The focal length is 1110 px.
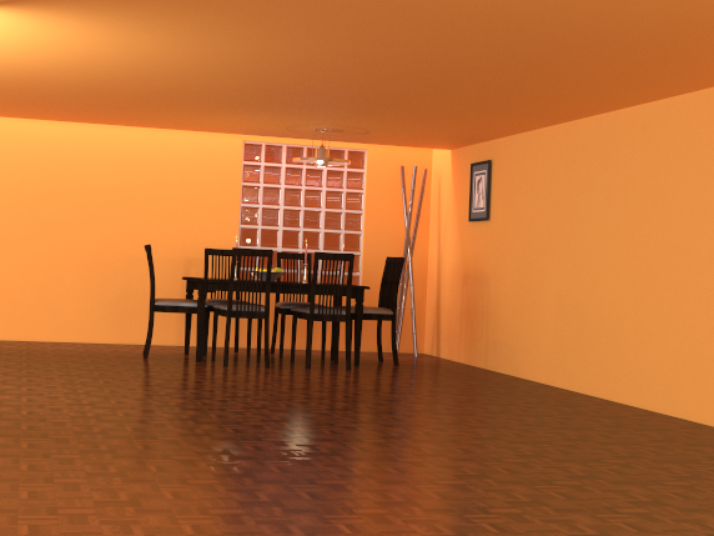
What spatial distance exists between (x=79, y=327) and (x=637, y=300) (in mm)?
4473

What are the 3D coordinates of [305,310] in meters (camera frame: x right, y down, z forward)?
(-0.36, 0.29, 7.73)

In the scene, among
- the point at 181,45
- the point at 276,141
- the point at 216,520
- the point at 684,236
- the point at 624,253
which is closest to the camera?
the point at 216,520

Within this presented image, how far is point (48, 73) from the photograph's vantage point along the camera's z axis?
608 centimetres

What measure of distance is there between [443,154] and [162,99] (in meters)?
3.13

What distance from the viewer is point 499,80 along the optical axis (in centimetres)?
581

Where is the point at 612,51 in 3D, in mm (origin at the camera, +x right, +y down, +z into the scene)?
(1131, -962, 4978)

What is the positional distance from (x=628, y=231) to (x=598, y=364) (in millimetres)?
840

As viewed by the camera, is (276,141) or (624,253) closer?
(624,253)

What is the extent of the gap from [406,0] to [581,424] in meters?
2.39

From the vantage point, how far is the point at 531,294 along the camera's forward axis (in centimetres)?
770

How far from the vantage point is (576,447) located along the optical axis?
4.73m

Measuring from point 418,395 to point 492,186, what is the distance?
8.26 feet

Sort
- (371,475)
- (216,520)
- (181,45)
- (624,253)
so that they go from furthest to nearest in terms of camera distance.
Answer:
(624,253), (181,45), (371,475), (216,520)

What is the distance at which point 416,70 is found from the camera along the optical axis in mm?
5607

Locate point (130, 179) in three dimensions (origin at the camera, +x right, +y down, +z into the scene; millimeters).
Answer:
(-1837, -718, 8853)

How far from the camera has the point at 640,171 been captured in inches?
253

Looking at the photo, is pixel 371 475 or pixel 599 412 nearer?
pixel 371 475

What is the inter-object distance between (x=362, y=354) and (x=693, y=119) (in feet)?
12.9

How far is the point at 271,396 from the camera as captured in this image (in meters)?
5.90

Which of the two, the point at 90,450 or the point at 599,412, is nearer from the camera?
the point at 90,450

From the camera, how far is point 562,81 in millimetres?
5786

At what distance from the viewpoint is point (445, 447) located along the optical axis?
4.52 m
